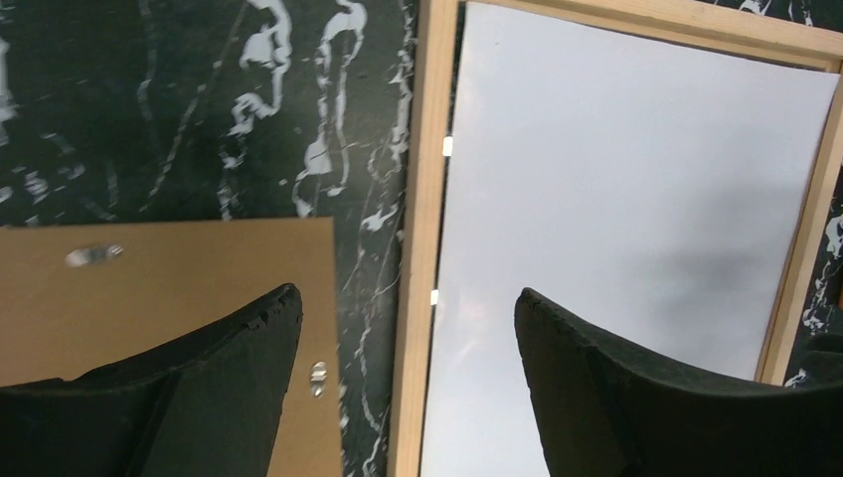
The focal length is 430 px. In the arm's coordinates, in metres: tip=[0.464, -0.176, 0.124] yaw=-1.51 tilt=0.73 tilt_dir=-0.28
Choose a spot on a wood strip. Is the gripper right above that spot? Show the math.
Wood strip: at (428, 156)
Where the gripper would land: (354, 238)
Error right in the picture ≈ 0.042 m
Error up in the picture ≈ 0.048 m
Picture right, in the arm's axes = (cos(yaw), sin(yaw)) = (cos(-1.51), sin(-1.51)) = (0.061, -0.998)
Picture up, in the arm's axes = (-sin(yaw), cos(yaw)) = (0.998, 0.061)
Move = error right × picture right + error up × picture up = 0.042 × (0.061, -0.998) + 0.048 × (0.998, 0.061) = (0.050, -0.039) m
Target = tip + move = (0.464, -0.176) + (0.050, -0.039) = (0.514, -0.215) m
Length of the move = √(0.050² + (-0.039)²) = 0.063 m
Lined up (within 0.02 m)? 0.063 ≥ 0.02, so no
